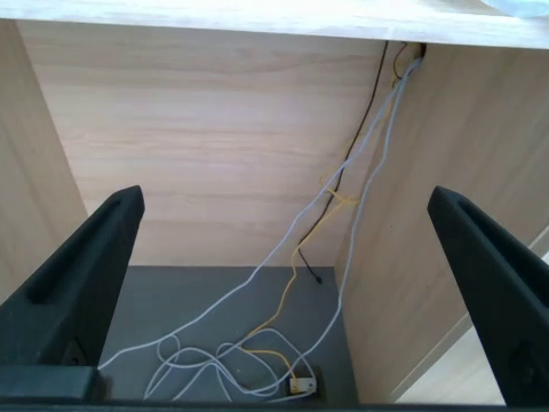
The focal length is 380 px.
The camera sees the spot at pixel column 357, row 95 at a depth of 818 millimetres.
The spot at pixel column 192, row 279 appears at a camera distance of 1153 millimetres.
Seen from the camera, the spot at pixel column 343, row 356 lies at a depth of 1053 millimetres.
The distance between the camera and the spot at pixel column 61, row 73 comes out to 752 millimetres.
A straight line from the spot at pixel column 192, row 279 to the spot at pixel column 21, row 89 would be 664 millimetres long.
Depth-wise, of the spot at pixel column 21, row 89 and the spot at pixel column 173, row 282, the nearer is the spot at pixel column 21, row 89.
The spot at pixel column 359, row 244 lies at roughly 1000 millimetres from the camera.
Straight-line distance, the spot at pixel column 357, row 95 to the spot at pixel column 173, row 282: 734 millimetres.
